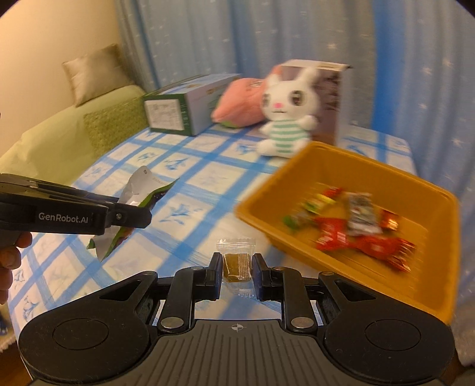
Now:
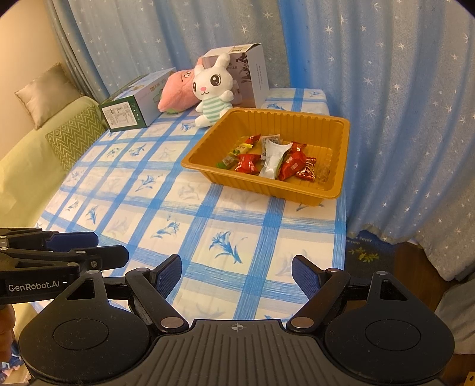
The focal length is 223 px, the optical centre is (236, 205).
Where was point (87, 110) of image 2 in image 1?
[134, 100]
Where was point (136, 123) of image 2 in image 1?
[182, 128]
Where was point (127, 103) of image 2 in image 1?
[175, 101]
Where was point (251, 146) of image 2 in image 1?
[333, 202]
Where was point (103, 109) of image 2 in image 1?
[147, 102]
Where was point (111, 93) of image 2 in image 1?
[162, 86]
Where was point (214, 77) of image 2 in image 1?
[297, 94]
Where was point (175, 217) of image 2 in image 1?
hidden
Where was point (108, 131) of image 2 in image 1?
[148, 129]
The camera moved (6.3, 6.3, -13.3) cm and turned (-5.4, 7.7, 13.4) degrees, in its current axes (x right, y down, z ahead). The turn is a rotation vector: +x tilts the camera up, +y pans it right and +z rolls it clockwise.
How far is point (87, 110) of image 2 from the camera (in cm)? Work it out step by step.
Match in image 1: (134, 100)
Lens distortion: too large to triangulate
Estimated depth: about 117.5 cm
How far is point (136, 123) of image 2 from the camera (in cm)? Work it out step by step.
Match in image 1: (182, 128)
Lens distortion: too large to triangulate
Estimated depth: about 67.3 cm
